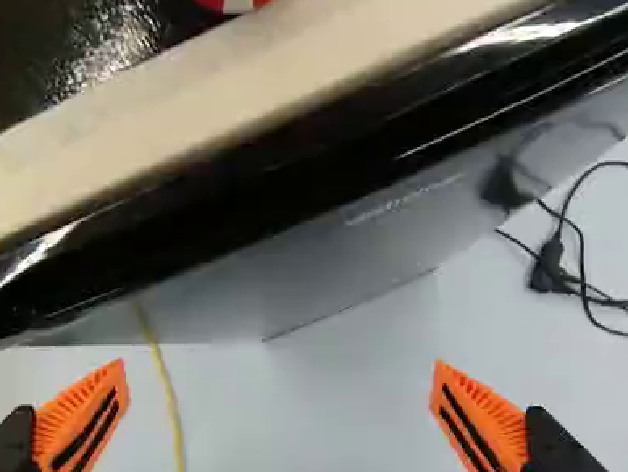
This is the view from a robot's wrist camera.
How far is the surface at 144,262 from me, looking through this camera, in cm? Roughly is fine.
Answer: Approximately 18cm.
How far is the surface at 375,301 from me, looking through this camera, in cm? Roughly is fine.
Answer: Approximately 94cm.
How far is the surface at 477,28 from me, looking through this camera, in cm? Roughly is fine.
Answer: Approximately 18cm.
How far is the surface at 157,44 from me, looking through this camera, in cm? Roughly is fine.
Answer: Approximately 19cm.
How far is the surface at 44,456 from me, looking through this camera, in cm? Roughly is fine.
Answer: Approximately 10cm.
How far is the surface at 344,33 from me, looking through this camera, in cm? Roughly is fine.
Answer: Approximately 18cm.
